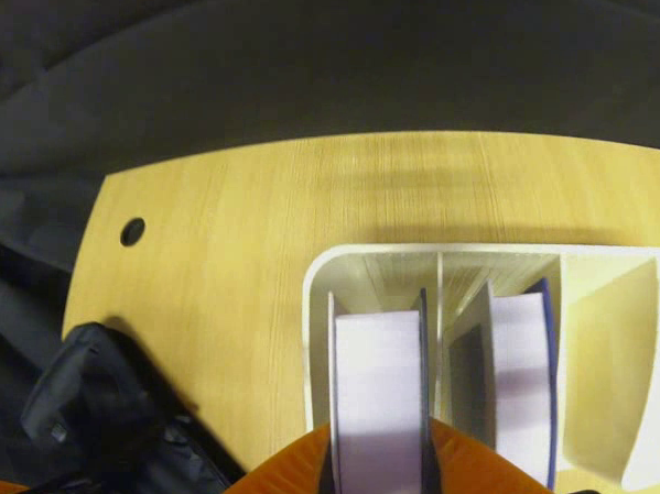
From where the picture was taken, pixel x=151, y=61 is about 29 centimetres away.
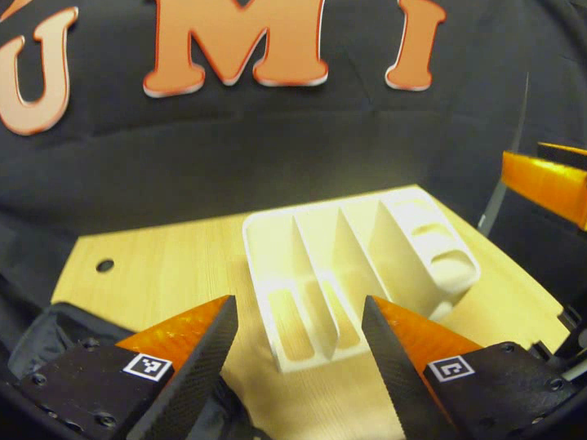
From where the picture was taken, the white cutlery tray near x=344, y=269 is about 48 centimetres away.
